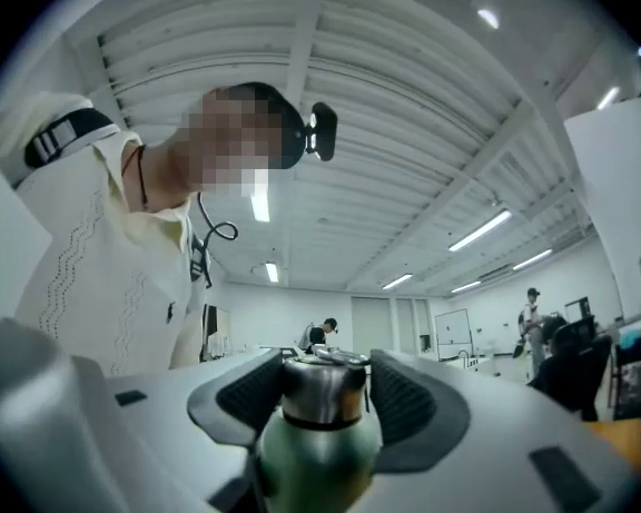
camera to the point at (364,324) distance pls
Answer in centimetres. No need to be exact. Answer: 428 cm
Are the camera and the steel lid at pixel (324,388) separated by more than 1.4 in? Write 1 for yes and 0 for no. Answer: 1
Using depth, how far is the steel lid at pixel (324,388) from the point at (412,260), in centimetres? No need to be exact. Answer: 389 cm
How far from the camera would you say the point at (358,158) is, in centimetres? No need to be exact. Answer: 160 cm
